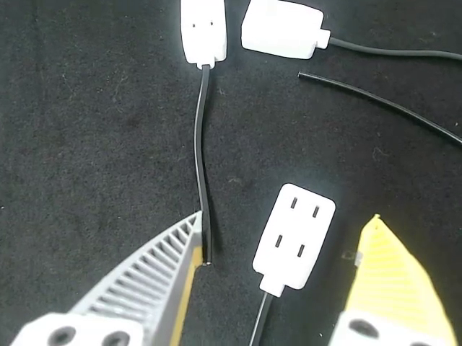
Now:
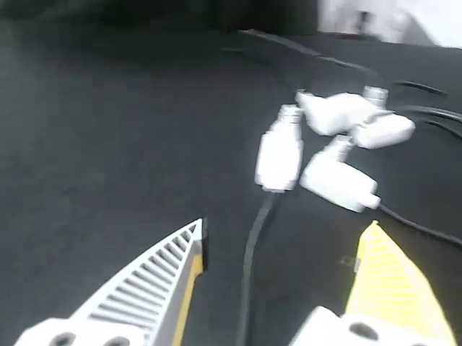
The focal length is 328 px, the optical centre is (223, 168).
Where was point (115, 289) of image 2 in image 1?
on the gripper
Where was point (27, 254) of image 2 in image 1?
out of view
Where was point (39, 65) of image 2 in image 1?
out of view
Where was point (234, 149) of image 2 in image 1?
[150, 29]
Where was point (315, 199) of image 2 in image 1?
[261, 61]
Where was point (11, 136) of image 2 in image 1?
out of view
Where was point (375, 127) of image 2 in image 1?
out of view
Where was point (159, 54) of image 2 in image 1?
out of view
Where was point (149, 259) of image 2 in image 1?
on the gripper
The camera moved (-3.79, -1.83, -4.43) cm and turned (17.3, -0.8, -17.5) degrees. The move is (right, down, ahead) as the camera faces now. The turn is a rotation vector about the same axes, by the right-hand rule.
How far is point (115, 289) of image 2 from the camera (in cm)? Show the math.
Match in image 1: it moves with the camera, so can't triangulate
Estimated depth ≈ 8.9 cm
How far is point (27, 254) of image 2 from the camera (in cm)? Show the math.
Match in image 1: out of view, so can't triangulate
Estimated depth ≈ 23.3 cm
